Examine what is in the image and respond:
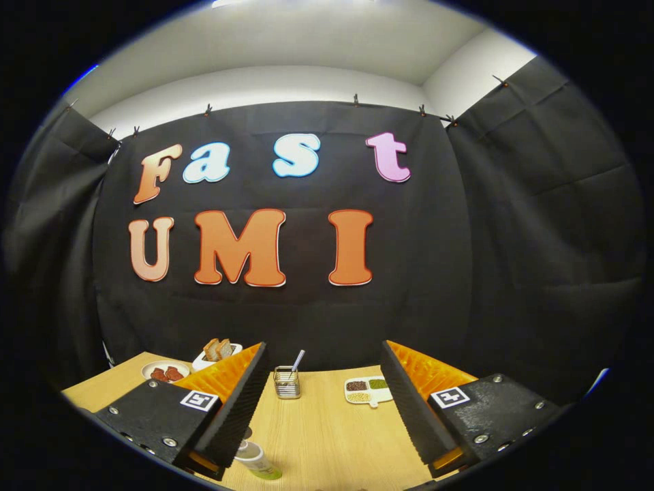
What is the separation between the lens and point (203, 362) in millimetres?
464

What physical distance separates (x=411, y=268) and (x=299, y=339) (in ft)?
1.66

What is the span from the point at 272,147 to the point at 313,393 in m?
1.05

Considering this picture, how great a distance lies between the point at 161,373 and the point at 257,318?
473 millimetres

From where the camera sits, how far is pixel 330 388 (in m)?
0.57

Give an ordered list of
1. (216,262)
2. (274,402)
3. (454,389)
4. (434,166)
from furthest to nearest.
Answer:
(434,166) → (216,262) → (274,402) → (454,389)

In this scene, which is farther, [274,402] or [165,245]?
[165,245]

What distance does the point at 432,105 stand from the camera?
1241 mm

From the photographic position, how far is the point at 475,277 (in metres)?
0.81

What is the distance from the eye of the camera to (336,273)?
760mm

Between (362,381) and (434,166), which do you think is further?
(434,166)

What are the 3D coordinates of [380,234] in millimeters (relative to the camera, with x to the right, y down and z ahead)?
(195, -45, 799)

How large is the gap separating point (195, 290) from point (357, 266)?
60.8cm

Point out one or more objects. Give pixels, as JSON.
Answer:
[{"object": "bottle", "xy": [255, 458]}, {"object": "table", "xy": [319, 436]}]

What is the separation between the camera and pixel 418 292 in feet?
2.56

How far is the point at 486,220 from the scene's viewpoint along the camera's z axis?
2.593 ft

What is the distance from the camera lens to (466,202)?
2.915ft

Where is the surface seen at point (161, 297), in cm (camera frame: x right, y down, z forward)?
(-68.0, 23.6, 70.6)
